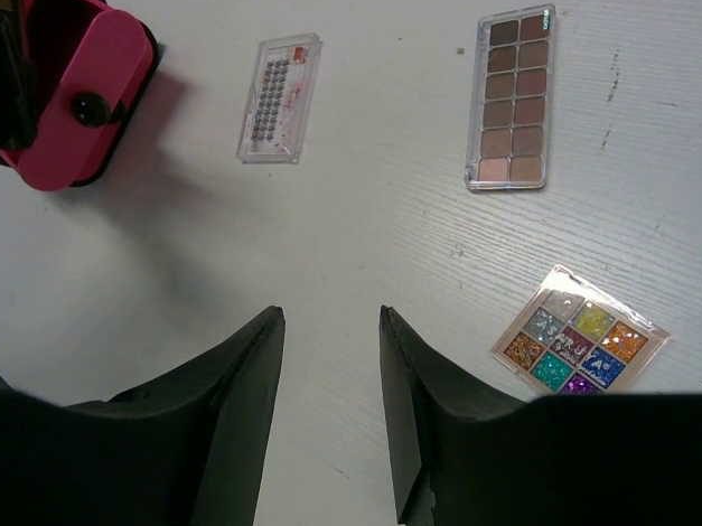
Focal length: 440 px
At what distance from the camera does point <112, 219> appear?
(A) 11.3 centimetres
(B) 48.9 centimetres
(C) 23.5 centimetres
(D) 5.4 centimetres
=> (B) 48.9 centimetres
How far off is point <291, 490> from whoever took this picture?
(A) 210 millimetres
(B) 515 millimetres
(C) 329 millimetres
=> (C) 329 millimetres
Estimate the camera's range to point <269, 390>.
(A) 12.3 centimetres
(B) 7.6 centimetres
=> (A) 12.3 centimetres
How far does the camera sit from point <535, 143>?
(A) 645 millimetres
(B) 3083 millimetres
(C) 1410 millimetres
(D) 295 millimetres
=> (D) 295 millimetres
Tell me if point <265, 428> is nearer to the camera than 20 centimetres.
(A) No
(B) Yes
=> (B) Yes
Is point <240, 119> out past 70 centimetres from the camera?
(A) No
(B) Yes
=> (A) No
